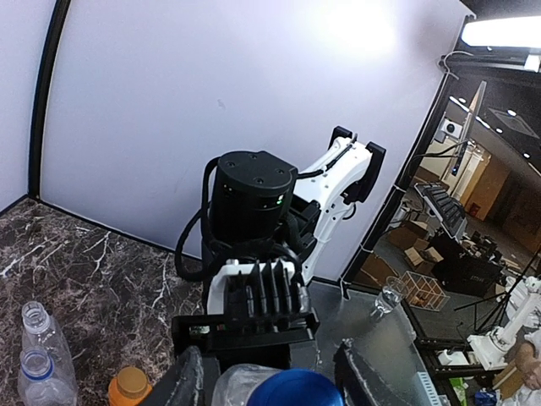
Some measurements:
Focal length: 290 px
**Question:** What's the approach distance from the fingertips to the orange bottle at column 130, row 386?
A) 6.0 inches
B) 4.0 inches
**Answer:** B) 4.0 inches

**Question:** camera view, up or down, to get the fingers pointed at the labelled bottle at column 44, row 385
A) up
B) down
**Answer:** B) down

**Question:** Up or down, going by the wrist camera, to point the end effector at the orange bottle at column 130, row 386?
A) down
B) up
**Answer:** A) down

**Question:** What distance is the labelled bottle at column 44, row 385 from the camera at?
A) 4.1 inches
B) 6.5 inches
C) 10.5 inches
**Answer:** B) 6.5 inches

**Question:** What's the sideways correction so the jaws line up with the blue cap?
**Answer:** right by 0.3 inches

